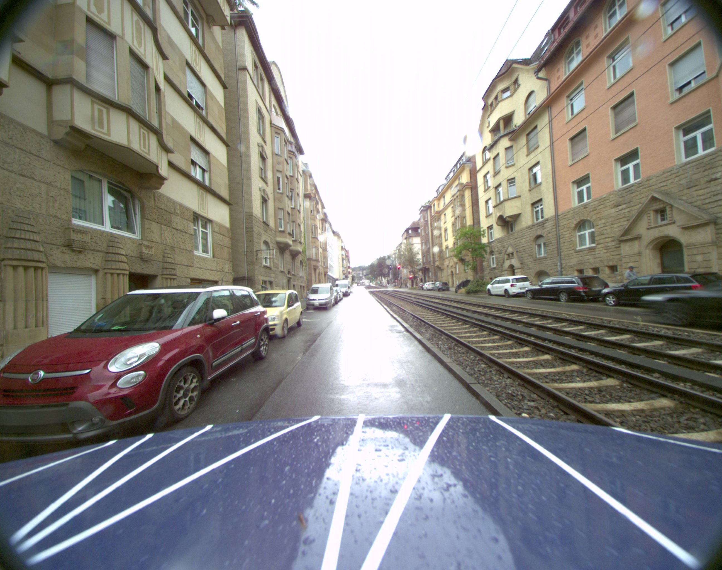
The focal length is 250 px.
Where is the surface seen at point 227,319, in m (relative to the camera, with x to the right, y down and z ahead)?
(-2.32, 0.54, 4.36)

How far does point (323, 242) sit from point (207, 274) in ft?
122

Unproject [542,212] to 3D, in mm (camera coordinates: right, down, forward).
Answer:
(17501, -7319, 24644)

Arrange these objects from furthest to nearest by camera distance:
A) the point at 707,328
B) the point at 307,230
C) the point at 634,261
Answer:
the point at 307,230, the point at 634,261, the point at 707,328

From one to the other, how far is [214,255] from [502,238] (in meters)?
28.7

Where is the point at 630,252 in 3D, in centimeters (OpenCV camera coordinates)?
(1586, -210, 1501)

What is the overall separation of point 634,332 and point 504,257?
927 inches

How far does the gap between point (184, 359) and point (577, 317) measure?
1235 centimetres

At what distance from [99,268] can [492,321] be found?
12.7 m

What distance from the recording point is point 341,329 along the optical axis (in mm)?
9779

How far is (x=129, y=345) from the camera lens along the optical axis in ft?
9.97

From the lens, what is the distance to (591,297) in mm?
13389

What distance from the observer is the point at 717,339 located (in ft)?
19.8

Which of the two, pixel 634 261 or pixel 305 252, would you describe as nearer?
pixel 634 261

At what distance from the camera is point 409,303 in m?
20.6

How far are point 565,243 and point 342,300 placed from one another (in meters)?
20.6

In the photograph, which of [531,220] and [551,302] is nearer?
[551,302]

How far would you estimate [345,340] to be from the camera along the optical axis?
784 centimetres

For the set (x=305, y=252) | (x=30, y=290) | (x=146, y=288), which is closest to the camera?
(x=30, y=290)

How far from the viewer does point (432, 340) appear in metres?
7.34

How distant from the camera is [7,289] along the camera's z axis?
4.82 meters

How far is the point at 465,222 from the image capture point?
37.9m

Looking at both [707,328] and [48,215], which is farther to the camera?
[707,328]
